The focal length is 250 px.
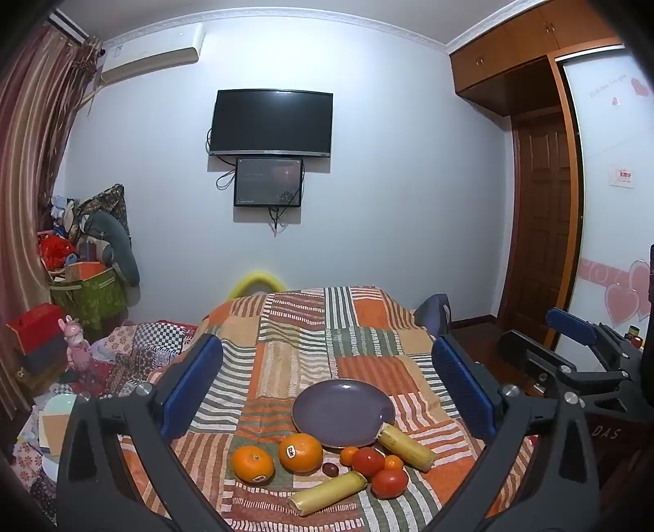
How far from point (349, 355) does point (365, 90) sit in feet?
5.296

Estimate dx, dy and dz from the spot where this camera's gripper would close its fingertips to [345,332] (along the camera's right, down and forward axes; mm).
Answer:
(52, 169, 594)

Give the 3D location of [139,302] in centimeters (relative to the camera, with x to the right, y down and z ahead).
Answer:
(-131.5, 26.6, 137.8)

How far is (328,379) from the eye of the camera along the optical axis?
1.726ft

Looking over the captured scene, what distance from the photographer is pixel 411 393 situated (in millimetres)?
472

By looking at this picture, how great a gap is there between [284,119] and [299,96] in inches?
7.24

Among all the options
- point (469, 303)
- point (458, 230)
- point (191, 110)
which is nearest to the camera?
point (191, 110)

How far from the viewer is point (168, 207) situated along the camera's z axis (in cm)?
131.1

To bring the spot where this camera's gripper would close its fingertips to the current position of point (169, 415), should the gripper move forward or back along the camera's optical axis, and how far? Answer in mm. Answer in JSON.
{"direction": "back", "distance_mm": 70}

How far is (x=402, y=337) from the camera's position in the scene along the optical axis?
2.356ft

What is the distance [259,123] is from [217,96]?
34.1 centimetres

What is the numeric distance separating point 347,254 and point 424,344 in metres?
0.979

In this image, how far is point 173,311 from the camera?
4.750 feet

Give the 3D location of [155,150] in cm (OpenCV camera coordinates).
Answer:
(-110.2, -72.4, 120.5)

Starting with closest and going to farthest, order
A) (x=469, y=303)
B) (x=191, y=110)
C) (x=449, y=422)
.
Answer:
(x=449, y=422)
(x=191, y=110)
(x=469, y=303)

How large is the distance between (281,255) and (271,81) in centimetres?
114.9

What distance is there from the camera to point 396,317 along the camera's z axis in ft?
2.819

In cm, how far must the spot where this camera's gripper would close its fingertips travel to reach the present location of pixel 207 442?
37.3

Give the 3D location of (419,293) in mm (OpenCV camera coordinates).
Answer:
(688, 220, 1805)

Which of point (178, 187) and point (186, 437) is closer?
point (186, 437)

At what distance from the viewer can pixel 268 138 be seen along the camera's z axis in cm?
129.5

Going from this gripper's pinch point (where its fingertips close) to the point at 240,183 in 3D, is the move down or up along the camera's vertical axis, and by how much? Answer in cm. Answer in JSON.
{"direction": "up", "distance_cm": 49.2}

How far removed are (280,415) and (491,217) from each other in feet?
7.152

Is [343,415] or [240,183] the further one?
[240,183]

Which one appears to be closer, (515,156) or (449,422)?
(449,422)

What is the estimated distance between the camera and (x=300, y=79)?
129.9 centimetres

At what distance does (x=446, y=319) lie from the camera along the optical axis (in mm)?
1564
